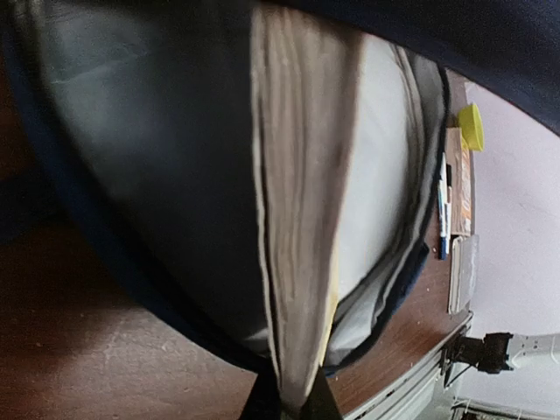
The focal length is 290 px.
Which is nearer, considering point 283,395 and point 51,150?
point 283,395

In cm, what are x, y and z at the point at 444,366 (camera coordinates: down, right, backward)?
(30.9, 33.0, -50.5)

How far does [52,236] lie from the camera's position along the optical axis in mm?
106

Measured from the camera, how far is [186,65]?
122 millimetres

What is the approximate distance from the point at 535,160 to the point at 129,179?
92.0 cm

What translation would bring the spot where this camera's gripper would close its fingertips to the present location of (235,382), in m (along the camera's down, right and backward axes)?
(0.057, -0.036, -0.082)

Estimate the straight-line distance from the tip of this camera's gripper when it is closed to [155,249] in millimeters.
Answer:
81

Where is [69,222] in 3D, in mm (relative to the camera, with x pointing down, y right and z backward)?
(2, -99, -109)

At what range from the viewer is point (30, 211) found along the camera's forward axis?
0.318 feet

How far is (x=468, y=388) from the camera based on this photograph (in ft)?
2.185

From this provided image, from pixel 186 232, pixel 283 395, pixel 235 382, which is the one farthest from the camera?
pixel 235 382

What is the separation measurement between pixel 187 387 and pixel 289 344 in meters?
0.129

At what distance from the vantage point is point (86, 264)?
11.8 centimetres

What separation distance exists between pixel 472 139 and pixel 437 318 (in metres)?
0.377

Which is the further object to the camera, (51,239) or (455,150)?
(455,150)

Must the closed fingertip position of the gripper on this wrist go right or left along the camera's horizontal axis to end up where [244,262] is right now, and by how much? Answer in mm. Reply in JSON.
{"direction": "left", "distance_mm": 24}

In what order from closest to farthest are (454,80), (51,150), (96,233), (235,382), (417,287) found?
(51,150) < (96,233) < (235,382) < (417,287) < (454,80)

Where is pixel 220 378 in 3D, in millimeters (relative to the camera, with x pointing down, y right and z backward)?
(103, -43, -167)

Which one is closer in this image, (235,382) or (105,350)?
(105,350)

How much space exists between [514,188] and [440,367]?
0.532 meters

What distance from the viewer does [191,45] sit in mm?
122

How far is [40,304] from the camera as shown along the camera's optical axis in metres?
0.100

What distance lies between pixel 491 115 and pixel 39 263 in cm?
101.2

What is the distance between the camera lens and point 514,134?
25.93 inches

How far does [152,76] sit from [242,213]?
82 mm

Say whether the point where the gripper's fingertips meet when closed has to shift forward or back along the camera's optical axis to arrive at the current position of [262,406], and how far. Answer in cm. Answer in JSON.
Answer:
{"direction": "back", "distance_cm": 3.0}

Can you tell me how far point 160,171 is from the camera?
0.403 feet
